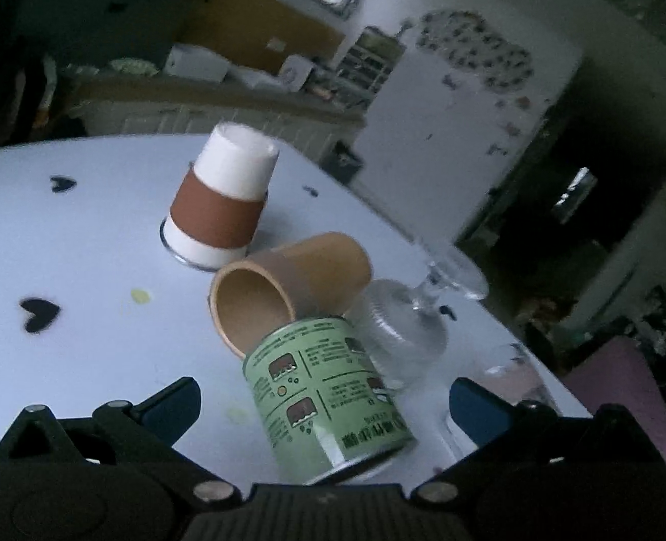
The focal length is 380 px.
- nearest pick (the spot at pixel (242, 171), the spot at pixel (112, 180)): The spot at pixel (242, 171).
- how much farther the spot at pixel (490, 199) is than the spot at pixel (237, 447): 2.46 metres.
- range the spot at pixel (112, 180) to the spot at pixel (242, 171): 0.16 metres.
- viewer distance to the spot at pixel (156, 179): 0.36 metres.
